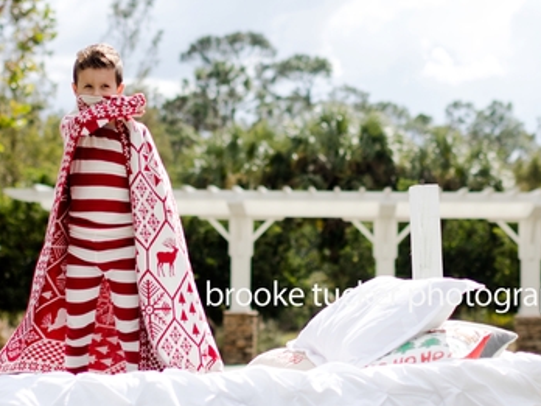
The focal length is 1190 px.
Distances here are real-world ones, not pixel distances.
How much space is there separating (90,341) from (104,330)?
0.07 m

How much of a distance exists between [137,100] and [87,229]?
0.56m

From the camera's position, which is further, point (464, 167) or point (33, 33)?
point (464, 167)

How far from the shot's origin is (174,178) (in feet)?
70.8

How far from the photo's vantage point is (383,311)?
5.07 m

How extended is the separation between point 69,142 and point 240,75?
30.6 m

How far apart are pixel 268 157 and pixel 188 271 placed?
51.5 feet

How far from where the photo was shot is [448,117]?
43854 millimetres

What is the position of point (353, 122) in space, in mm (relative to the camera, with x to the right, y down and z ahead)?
(1488, -1449, 21457)

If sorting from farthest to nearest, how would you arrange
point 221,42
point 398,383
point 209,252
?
point 221,42 > point 209,252 > point 398,383

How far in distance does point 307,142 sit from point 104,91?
15857 mm

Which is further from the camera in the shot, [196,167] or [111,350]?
[196,167]

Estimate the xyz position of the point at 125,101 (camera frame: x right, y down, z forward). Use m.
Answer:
(-0.58, -0.40, 4.75)

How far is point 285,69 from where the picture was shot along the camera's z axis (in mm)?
37366

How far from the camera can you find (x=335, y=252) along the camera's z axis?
20.5 m

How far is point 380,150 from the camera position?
67.4ft

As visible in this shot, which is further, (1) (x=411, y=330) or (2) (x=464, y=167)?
(2) (x=464, y=167)

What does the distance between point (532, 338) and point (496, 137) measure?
27.2m

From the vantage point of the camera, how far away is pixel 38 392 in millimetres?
4135

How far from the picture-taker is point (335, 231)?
20.3 meters

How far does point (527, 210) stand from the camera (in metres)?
15.6

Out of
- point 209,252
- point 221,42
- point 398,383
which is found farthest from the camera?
point 221,42

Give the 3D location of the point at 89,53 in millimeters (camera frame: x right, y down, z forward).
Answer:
(-722, -595, 4738)
